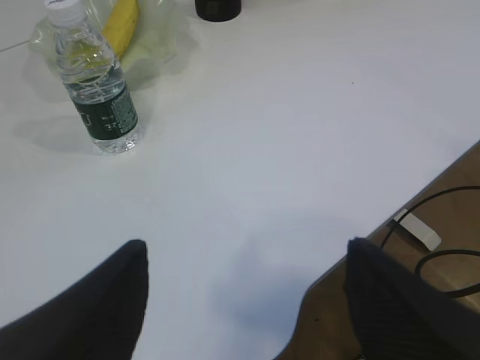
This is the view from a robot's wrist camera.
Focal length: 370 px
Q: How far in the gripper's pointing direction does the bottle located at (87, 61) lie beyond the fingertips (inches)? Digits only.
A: 10.5
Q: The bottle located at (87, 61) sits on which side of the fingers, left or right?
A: left
